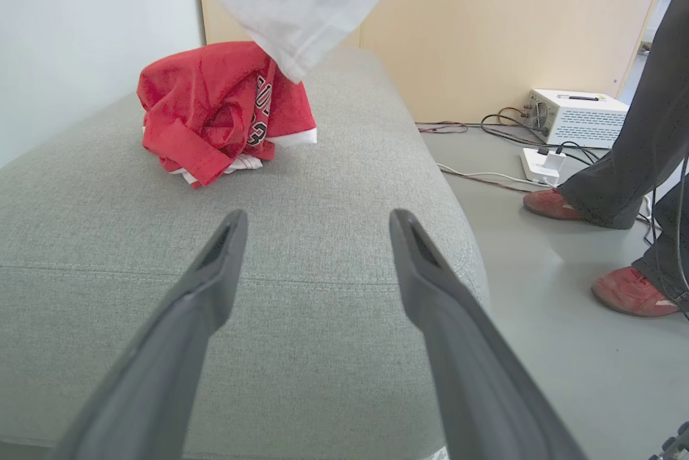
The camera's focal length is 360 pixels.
Operator: How wide is the garment located at 227,109, so I know how far to open the claw, in inches? Digits only.
Robot: 5.9
